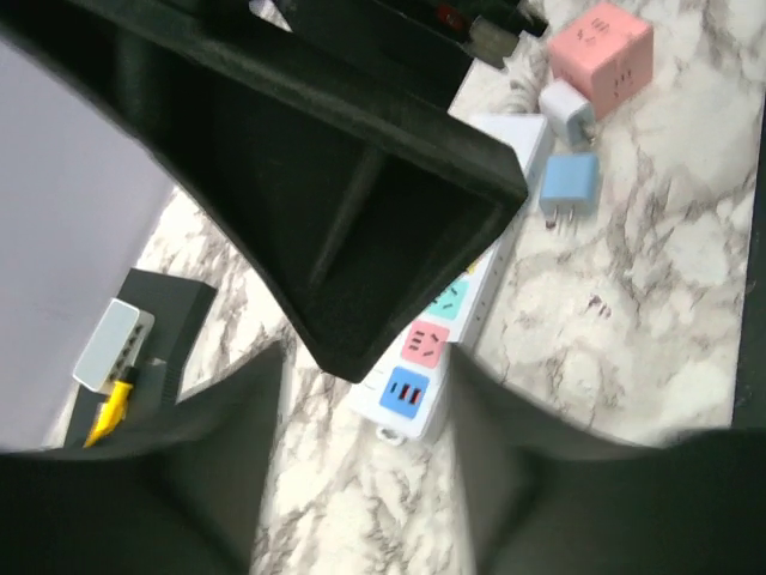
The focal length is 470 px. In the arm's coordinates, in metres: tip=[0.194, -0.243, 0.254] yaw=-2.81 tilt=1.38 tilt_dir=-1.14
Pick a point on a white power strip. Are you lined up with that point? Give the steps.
White power strip: at (400, 395)
Where the gripper would land if lowered vertically: (365, 352)
Error right in the image ≈ -0.088 m, after correcting for the viewing angle (in raw pixels, the point is right of the landing spot)
Error up in the image ≈ 0.047 m, after correcting for the viewing angle (in raw pixels, the point is below the landing spot)
Image right, in the arm's axes = (cos(yaw), sin(yaw)) = (cos(-2.81), sin(-2.81)) = (-0.946, -0.326)
Image up, in the arm's axes = (-sin(yaw), cos(yaw)) = (0.326, -0.946)
Move = error right * image right + error up * image up = -0.088 * (-0.946, -0.326) + 0.047 * (0.326, -0.946) = (0.099, -0.016) m
Goal = tip + move = (0.194, -0.243) + (0.099, -0.016) = (0.293, -0.259) m
Length of the move = sqrt(0.099^2 + (-0.016)^2) = 0.100 m
Lined up (within 0.02 m)? 0.100 >= 0.02, so no
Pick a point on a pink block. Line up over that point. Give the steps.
Pink block: at (602, 54)
Where the gripper would land if lowered vertically: (365, 352)
Error right in the image ≈ 0.114 m
Error up in the image ≈ 0.292 m
Image right, in the arm's axes = (cos(yaw), sin(yaw)) = (cos(-2.81), sin(-2.81)) = (-0.946, -0.326)
Image up, in the arm's axes = (-sin(yaw), cos(yaw)) = (0.326, -0.946)
Move = error right * image right + error up * image up = 0.114 * (-0.946, -0.326) + 0.292 * (0.326, -0.946) = (-0.013, -0.313) m
Goal = tip + move = (0.194, -0.243) + (-0.013, -0.313) = (0.181, -0.556) m
Length of the move = sqrt((-0.013)^2 + (-0.313)^2) = 0.313 m
Already lined up (within 0.02 m)? 0.313 >= 0.02, so no
